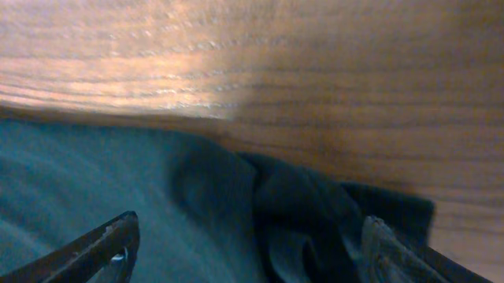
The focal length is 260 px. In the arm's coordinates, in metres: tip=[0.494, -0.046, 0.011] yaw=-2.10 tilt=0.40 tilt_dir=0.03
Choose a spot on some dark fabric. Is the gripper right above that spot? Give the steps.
Dark fabric: at (249, 220)
Where the gripper would land: (252, 228)
Offset right in the image ≈ -0.001 m
Offset up in the image ≈ 0.003 m
Image right, in the arm's axes = (cos(yaw), sin(yaw)) = (cos(-2.10), sin(-2.10)) = (-0.505, -0.863)
Image up, in the arm's axes = (-sin(yaw), cos(yaw)) = (0.863, -0.505)
Move = offset right · image right + offset up · image up = -0.001 · (-0.505, -0.863) + 0.003 · (0.863, -0.505) = (0.003, -0.001) m
Target = tip + move = (0.494, -0.046) + (0.003, -0.001) = (0.497, -0.047) m
Distance to move = √(0.003² + (-0.001)²) = 0.003 m
Lined up (within 0.02 m)? 0.003 < 0.02, so yes
